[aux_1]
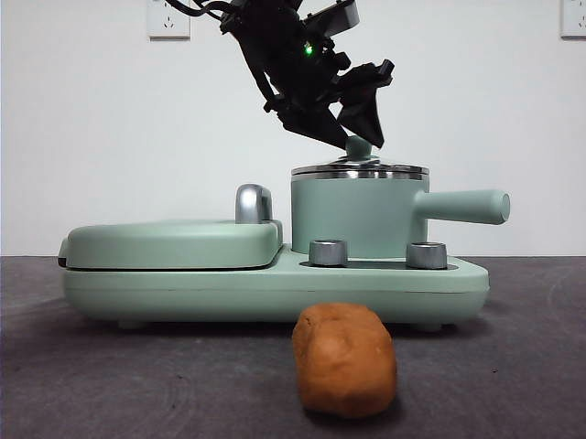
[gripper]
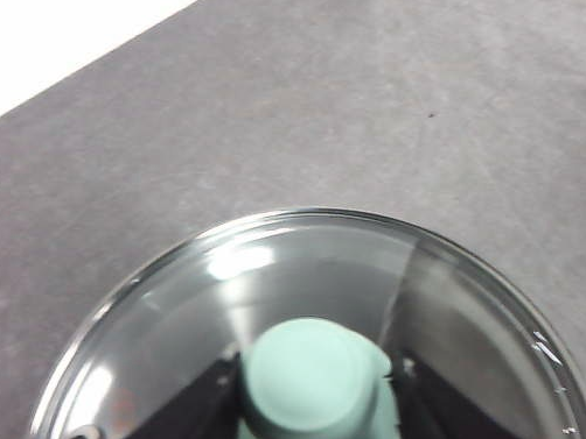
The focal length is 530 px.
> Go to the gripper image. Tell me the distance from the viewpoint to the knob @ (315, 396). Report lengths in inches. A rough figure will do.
4 inches.
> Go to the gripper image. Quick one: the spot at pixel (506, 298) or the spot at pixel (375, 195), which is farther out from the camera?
The spot at pixel (375, 195).
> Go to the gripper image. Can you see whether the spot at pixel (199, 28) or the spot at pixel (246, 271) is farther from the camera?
The spot at pixel (199, 28).
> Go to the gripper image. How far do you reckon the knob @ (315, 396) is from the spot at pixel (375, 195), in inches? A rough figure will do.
11 inches.
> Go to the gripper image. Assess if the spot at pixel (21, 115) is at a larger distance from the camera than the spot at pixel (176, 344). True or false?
True.
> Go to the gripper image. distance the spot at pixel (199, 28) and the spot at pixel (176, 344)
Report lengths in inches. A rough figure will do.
17 inches.
